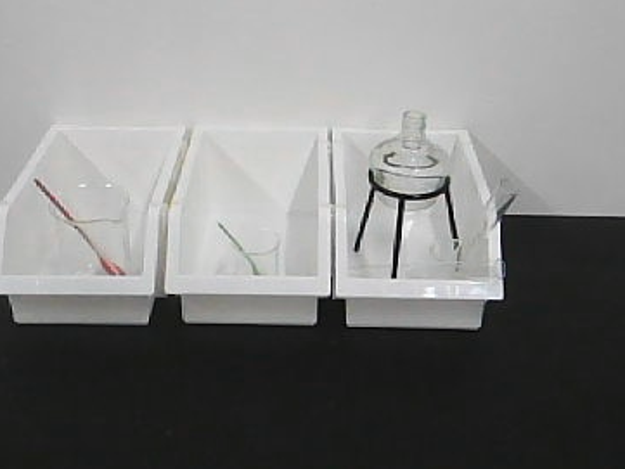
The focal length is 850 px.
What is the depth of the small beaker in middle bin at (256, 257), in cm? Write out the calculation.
Edge pixels: (229, 257), (283, 257)
Real size: about 5.9 cm
Apparent size = 283 - 229 = 54 px
Distance = focal length * real size / apparent size = 850 * 5.9 / 54 = 92.9 cm
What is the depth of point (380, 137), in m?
0.96
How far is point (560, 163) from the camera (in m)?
0.98
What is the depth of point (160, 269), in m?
0.80
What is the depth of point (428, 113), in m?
0.95
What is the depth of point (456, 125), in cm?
96.0
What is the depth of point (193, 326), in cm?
82.5
